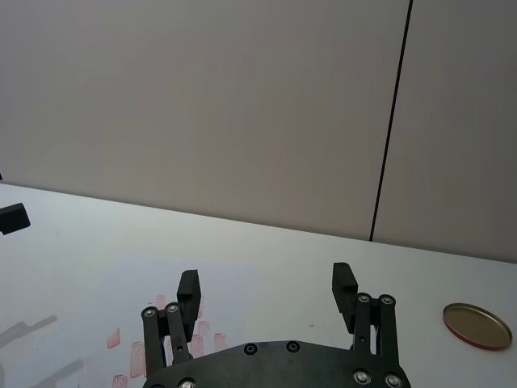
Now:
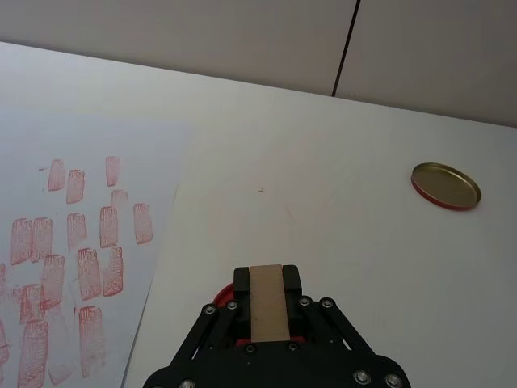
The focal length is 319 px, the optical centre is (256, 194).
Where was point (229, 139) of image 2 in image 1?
[285, 280]
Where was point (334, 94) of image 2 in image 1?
[371, 239]
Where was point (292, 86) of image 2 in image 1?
[335, 233]
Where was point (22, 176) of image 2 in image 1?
[137, 308]
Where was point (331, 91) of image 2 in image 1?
[369, 235]
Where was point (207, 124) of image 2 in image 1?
[267, 267]
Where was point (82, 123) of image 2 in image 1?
[176, 266]
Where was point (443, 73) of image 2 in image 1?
[461, 223]
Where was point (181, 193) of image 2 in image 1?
[249, 325]
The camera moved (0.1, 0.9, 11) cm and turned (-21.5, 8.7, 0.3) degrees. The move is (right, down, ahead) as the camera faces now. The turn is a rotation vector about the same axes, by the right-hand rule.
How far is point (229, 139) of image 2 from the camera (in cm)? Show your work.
Same point in image 1: (285, 280)
Lens distortion: small
With the camera's turn undone = (285, 280) rotated by (21.5, -8.7, -0.3) degrees = (236, 158)
Disparity in y = 158 - 139 = 19 px
Pixels from centre = 158 - 194 = -36 px
Depth = (focal length * move down - pixels from centre * move ahead) / disparity = (319 * 0.9 - (-36) * 11) / 19 = (287.1 - (-396)) / 19 = 683.1 / 19 = 36.0 cm
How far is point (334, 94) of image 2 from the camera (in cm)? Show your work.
Same point in image 1: (371, 239)
Lens distortion: small
With the camera's turn undone = (371, 239) rotated by (21.5, -8.7, -0.3) degrees = (320, 118)
Disparity in y = 118 - 94 = 24 px
Pixels from centre = 118 - 194 = -76 px
Depth = (focal length * move down - pixels from centre * move ahead) / disparity = (319 * 0.9 - (-76) * 11) / 24 = (287.1 - (-836)) / 24 = 1123.1 / 24 = 46.8 cm
